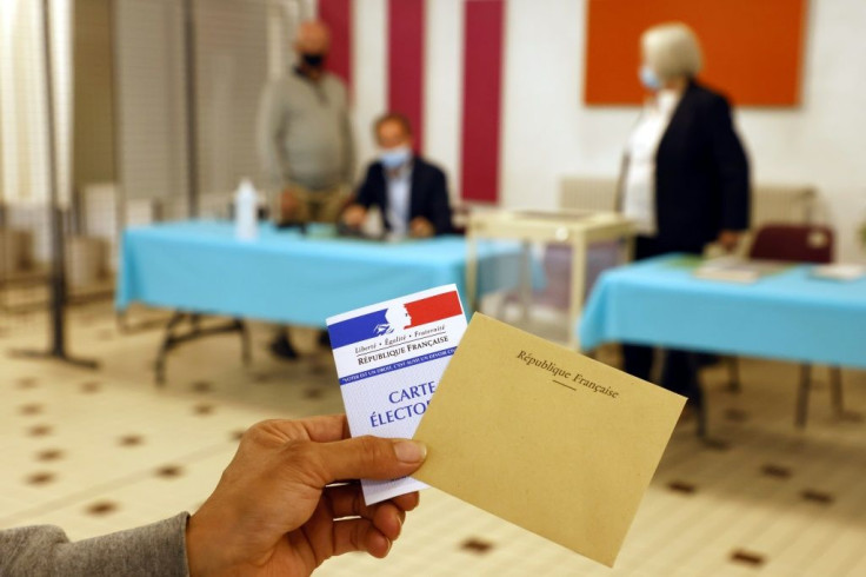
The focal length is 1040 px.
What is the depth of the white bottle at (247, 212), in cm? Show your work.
Edges: (246, 178), (246, 238)
Actual size ~ 30.2 cm
Size in the image = 238 - 178 = 60 px
Distance = focal length * actual size / size in the image = 1040 * 30.2 / 60 = 523.5 cm
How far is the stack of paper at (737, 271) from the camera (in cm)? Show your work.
Edges: (694, 274), (792, 265)
Actual size ~ 39.8 cm
Size in the image = sqrt((792 - 694)**2 + (274 - 265)**2) = 98 px
Distance = focal length * actual size / size in the image = 1040 * 39.8 / 98 = 422.4 cm
